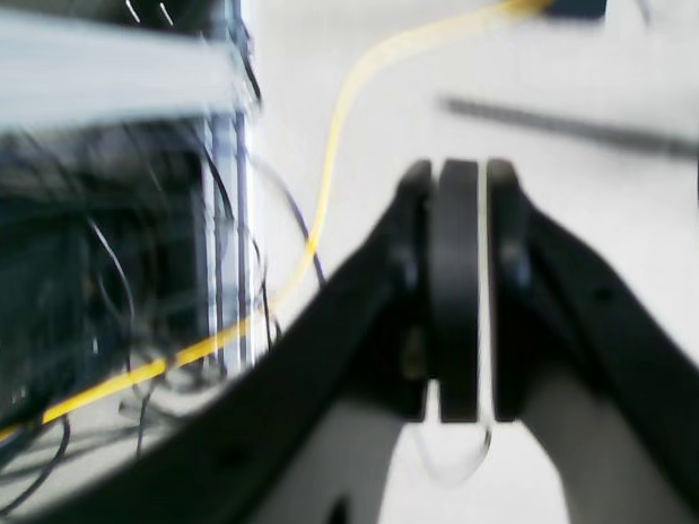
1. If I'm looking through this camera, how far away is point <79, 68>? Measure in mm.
approx. 429 mm
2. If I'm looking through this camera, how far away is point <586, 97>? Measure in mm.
approx. 605 mm
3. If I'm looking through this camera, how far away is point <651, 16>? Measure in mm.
approx. 565 mm
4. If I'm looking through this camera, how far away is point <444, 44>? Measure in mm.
approx. 619 mm
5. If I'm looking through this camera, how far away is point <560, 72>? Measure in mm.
approx. 602 mm
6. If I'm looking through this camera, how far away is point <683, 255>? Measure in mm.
approx. 642 mm
